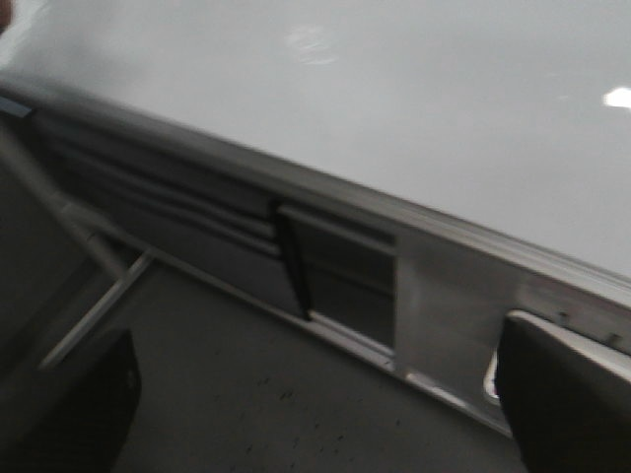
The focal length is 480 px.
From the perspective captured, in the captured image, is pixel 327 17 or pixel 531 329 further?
pixel 327 17

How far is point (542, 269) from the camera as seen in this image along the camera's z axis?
1.039ft

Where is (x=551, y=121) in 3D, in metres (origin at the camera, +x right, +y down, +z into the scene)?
(0.141, -0.064, 0.296)

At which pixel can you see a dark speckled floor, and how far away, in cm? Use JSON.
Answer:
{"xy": [297, 395], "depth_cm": 113.5}

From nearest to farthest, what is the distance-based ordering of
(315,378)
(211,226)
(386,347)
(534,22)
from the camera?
(534,22) → (211,226) → (386,347) → (315,378)

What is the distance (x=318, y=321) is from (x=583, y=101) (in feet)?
1.71

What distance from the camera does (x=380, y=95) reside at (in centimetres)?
34.3

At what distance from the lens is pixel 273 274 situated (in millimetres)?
654

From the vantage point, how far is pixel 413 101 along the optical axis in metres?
0.33

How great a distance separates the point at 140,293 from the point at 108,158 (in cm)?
80.1

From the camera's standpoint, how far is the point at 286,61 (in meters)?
0.37

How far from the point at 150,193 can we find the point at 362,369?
713mm

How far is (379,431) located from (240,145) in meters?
0.86

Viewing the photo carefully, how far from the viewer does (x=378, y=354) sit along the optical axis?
71.4 cm

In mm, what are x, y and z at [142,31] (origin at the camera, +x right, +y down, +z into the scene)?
(-156, -172, 428)

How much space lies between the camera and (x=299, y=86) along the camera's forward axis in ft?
1.22

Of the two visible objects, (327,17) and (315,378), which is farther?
(315,378)

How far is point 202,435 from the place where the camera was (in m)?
1.11
